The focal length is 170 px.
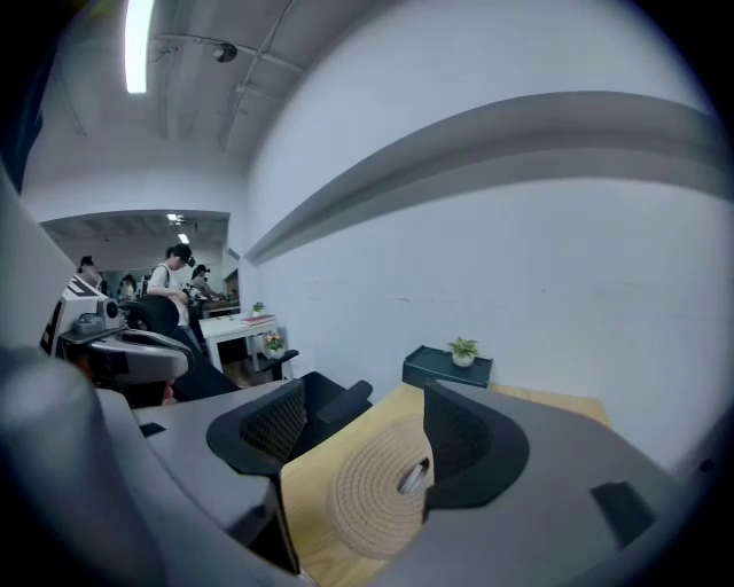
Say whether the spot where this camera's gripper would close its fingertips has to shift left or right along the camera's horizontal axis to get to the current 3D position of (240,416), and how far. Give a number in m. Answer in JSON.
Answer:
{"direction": "left", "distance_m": 0.037}

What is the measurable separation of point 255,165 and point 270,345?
220.0 centimetres

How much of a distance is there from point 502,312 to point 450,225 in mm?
309

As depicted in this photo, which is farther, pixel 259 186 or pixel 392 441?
pixel 259 186

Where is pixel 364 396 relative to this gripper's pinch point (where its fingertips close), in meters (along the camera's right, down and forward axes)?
(0.001, 0.325, 0.488)

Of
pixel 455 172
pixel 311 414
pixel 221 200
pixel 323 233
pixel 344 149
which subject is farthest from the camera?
pixel 221 200

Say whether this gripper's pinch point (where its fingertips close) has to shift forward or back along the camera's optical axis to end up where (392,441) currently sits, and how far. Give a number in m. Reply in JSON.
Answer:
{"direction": "forward", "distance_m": 0.192}

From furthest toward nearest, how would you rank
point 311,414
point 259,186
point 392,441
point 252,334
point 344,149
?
point 259,186 → point 252,334 → point 311,414 → point 344,149 → point 392,441

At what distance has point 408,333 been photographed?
636 millimetres

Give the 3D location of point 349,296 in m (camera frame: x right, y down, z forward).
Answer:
(-0.082, 0.007, 0.849)

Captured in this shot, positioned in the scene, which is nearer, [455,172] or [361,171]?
[455,172]

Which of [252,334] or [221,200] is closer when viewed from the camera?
[252,334]

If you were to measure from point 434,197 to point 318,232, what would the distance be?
707 mm

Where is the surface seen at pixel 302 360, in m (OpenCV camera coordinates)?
(-0.511, 0.529, 1.302)

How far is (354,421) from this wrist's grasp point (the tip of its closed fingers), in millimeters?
360

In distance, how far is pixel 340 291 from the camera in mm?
897

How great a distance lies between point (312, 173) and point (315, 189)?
115mm

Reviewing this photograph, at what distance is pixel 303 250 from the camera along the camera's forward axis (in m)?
1.137

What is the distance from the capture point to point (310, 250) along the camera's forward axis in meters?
1.076

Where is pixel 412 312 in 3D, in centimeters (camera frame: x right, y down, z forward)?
(17.1, 6.4, 62.2)

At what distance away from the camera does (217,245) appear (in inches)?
145.48

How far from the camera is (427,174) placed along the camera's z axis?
525 millimetres

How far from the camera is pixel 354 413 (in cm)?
54.2

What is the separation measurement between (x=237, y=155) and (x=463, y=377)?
3.368 meters

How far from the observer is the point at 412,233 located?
595 millimetres

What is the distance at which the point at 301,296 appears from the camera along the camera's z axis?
47.31 inches

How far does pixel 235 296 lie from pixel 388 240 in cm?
393.3
